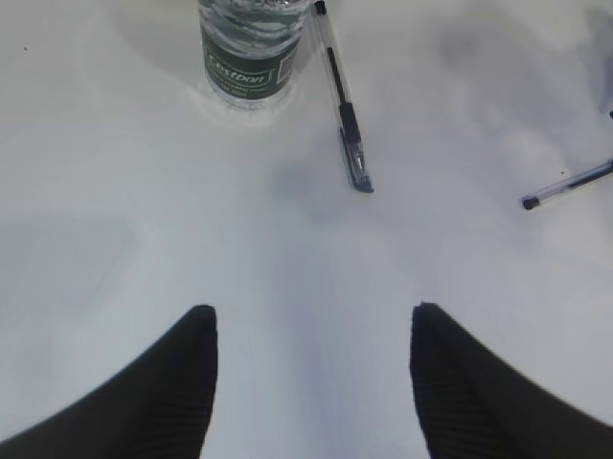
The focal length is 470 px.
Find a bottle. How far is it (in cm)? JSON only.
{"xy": [250, 35], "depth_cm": 24.5}
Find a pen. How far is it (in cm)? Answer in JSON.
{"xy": [350, 131], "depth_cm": 34.1}
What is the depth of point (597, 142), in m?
0.376
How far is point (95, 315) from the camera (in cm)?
29.8
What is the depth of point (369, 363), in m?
0.318
